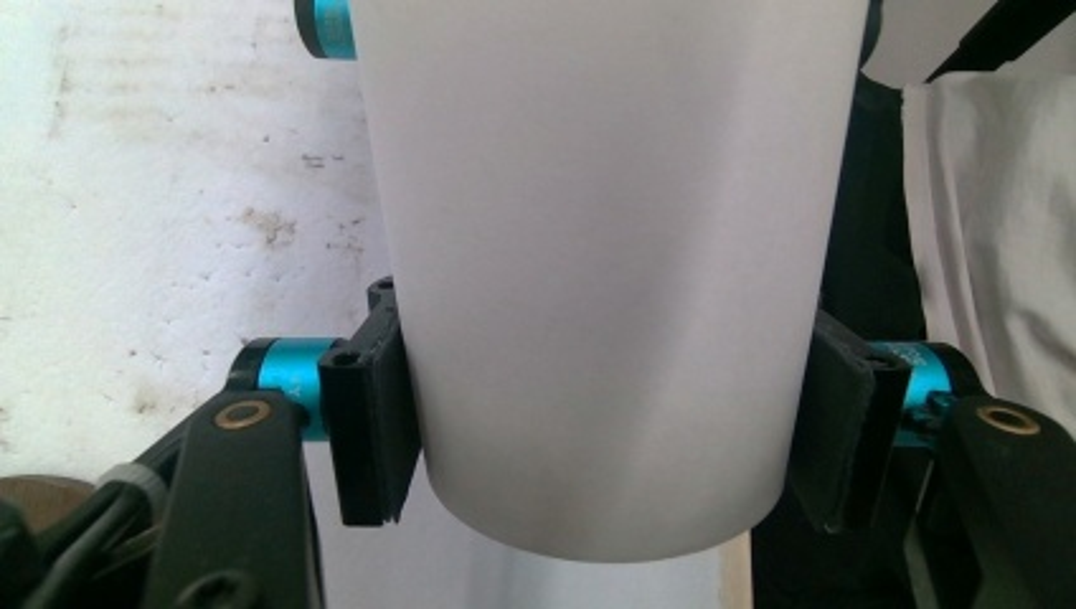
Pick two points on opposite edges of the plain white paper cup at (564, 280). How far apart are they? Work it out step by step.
Actual size ≈ 5.6 cm
Edge pixels: (397, 280), (818, 280)
Size in the image = 818 - 397 = 421 px
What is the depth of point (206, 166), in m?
0.213
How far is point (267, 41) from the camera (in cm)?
22.6
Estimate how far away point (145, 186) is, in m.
0.209
